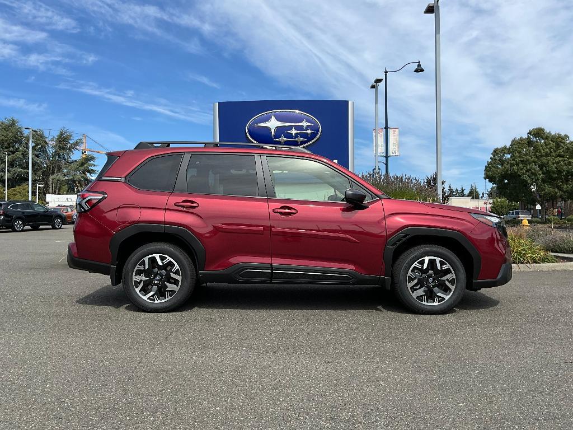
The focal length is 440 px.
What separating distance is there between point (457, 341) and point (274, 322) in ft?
5.77

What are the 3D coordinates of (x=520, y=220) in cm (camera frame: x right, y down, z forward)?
(2115, 48, 4009)

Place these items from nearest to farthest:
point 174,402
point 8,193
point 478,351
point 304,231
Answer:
1. point 174,402
2. point 478,351
3. point 304,231
4. point 8,193

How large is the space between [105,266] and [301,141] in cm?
1000

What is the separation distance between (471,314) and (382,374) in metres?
2.21

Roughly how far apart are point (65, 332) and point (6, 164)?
221ft

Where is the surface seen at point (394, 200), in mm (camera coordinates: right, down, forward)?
(1211, -160, 4953)

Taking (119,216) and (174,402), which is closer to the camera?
(174,402)

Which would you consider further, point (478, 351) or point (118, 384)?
point (478, 351)

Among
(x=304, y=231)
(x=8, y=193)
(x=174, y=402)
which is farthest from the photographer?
(x=8, y=193)

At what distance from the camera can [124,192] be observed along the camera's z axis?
493cm

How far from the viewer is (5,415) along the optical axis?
2.54 m

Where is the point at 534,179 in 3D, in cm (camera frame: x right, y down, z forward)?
(2241, -321, 4000)

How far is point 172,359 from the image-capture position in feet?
11.4

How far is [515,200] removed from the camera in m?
42.9

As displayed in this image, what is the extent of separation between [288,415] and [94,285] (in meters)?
4.90

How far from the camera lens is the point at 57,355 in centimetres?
354

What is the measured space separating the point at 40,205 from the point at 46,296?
2250 cm

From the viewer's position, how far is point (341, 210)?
15.7 ft

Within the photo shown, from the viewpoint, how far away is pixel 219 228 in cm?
476

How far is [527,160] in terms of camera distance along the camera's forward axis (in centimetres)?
4044

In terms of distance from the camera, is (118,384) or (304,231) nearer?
(118,384)

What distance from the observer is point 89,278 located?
7.13 m
